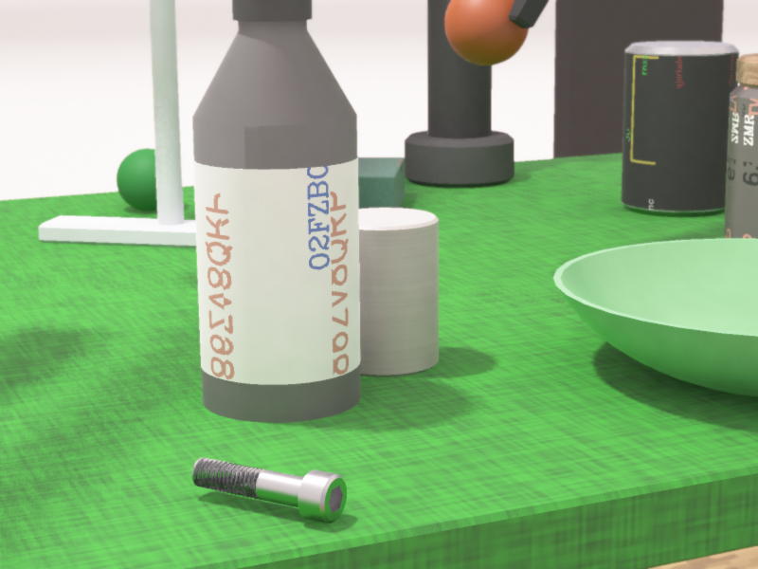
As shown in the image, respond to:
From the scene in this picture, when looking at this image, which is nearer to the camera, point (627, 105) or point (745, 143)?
point (745, 143)

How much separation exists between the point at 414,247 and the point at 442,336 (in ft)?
0.279

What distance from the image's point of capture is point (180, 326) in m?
0.709

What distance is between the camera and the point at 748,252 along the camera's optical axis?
70.7 cm

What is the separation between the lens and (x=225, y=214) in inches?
21.73

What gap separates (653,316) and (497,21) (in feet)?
0.558

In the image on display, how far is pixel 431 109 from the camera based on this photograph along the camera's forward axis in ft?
3.662

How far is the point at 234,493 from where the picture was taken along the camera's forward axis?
48.1 cm

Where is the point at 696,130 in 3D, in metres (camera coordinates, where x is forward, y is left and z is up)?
(0.961, -0.205, 0.099)

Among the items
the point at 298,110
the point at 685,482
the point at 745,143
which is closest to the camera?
the point at 685,482

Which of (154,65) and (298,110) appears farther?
(154,65)

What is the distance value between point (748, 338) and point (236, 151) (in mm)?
197

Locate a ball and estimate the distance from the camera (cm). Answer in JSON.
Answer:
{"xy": [138, 179], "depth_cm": 99.5}

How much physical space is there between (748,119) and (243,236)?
13.15 inches

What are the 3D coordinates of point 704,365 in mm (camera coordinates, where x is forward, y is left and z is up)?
(561, -122, -30)

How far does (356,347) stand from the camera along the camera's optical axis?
1.908 ft

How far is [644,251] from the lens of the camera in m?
0.698

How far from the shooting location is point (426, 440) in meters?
0.543
